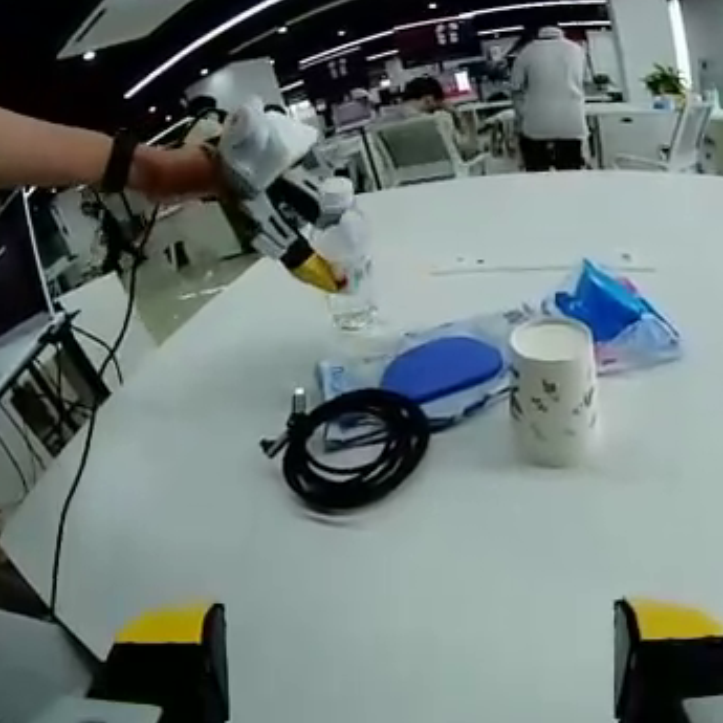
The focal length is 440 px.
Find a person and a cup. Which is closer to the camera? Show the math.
Person: pixel (550, 89), depth ≈ 180.0 cm
Cup: pixel (550, 390), depth ≈ 25.9 cm
Depths: 25.9 < 180.0
Answer: cup
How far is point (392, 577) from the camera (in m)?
0.252
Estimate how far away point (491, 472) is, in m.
0.295
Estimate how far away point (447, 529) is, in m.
0.269
